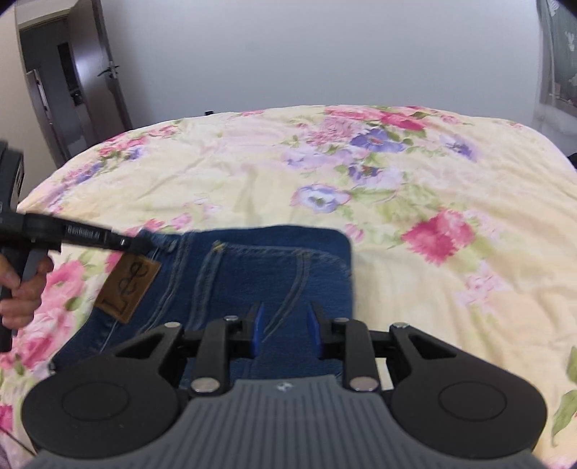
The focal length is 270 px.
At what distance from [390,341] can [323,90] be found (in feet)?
5.89

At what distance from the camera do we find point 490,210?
285 mm

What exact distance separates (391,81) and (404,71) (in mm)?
108

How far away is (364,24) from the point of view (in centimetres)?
117.1

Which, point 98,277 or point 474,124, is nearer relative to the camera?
point 98,277

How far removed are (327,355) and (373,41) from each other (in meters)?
1.77

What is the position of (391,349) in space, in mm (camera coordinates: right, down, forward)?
(36, 36, 82)

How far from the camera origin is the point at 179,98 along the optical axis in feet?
6.10

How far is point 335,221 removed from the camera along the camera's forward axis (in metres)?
0.32

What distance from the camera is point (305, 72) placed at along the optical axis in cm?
149.6

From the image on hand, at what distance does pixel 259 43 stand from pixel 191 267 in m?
1.79

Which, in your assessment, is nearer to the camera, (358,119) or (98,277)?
(98,277)

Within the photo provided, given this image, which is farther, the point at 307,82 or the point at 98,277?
the point at 307,82

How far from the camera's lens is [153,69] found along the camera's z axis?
171.0 cm

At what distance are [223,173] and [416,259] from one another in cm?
35.5

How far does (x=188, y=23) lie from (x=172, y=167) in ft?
5.72

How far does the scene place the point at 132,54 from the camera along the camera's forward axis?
1.63 metres

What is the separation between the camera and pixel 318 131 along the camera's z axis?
548 millimetres

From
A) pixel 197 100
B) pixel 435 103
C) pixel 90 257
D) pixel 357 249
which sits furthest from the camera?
pixel 197 100

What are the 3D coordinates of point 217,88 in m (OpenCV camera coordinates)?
(-0.507, -1.142, 1.736)

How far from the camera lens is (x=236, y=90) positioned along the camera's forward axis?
1711 millimetres

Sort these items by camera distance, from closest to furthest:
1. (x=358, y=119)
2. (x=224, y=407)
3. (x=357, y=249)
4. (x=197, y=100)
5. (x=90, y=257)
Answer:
(x=224, y=407), (x=357, y=249), (x=90, y=257), (x=358, y=119), (x=197, y=100)

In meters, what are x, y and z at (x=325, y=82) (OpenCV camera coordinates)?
(0.256, -1.029, 1.505)
